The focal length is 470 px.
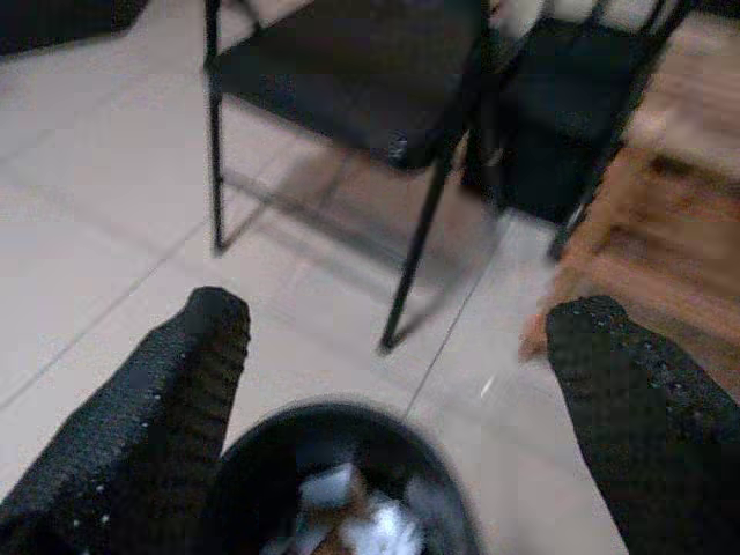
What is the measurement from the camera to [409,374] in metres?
0.750

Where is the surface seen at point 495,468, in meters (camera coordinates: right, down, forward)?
(0.177, 0.273, 0.657)

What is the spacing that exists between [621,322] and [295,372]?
703 mm

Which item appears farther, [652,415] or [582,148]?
[582,148]

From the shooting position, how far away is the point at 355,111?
55.4 centimetres

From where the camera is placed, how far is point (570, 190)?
842mm

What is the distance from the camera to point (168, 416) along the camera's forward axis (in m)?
0.063

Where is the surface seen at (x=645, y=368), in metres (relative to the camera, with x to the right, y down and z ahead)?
(0.042, 0.014, 0.070)

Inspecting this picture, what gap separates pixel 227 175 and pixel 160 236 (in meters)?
0.236

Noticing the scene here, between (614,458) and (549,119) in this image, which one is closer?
(614,458)

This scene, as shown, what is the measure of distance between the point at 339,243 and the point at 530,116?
41.3 cm

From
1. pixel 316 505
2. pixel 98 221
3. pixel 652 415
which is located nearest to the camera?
pixel 652 415

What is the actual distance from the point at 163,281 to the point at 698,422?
0.905 m

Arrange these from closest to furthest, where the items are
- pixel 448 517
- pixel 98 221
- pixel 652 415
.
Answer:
1. pixel 652 415
2. pixel 448 517
3. pixel 98 221

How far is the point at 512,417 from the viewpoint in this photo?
0.704 metres

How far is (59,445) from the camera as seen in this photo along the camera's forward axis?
57mm

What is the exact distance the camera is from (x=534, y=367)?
0.757m

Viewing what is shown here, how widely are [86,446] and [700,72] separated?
1.932ft

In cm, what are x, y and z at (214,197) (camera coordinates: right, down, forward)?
(-27.5, -13.8, 82.3)

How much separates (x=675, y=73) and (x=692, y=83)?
0.028 metres

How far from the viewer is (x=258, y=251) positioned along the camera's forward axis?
35.37 inches

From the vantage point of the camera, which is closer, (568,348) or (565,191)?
(568,348)

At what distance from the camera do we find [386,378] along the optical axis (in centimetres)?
74.4
